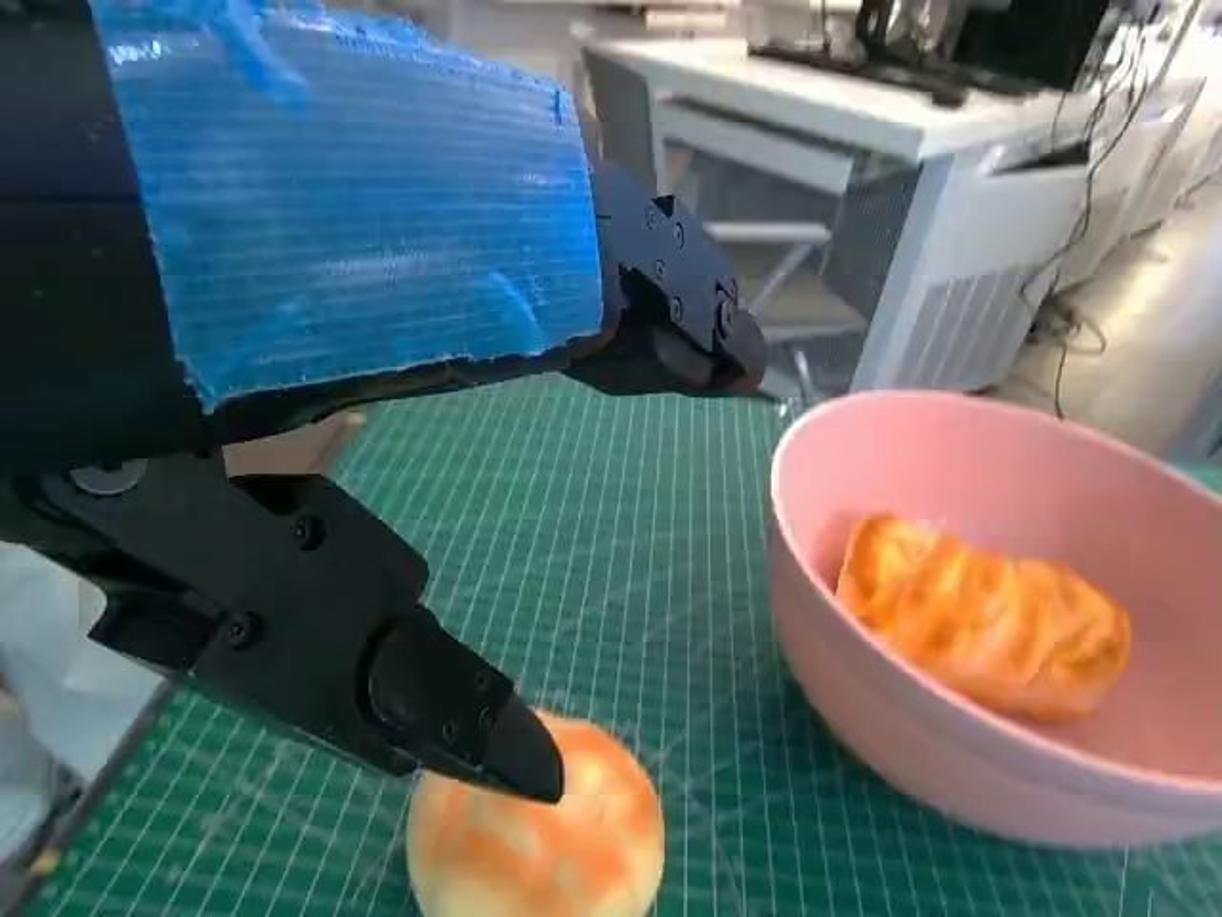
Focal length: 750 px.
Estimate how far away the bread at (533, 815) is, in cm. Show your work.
Real size ≈ 7.0 cm
Opposite edges: (409, 815), (661, 815)
Size in pixels = 661 − 409 = 252 px
Depth = focal length × real size / size in pixels = 750 × 7.0 / 252 = 20.8 cm
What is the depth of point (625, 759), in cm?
22.0
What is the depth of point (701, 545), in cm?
37.3
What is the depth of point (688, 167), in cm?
149.8
